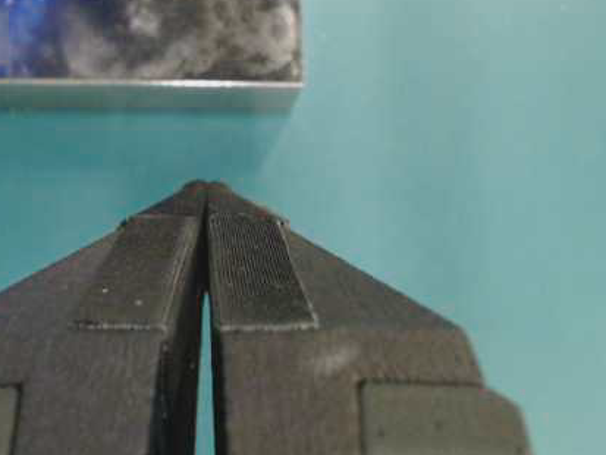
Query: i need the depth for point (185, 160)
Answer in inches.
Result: 9.9 inches
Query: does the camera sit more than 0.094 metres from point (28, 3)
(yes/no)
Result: Yes
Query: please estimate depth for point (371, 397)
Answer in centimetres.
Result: 7.9 centimetres
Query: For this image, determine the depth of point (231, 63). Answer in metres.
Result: 0.234 metres
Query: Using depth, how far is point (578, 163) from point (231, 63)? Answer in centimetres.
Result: 10.3 centimetres
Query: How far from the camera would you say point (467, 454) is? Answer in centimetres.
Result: 7.5 centimetres
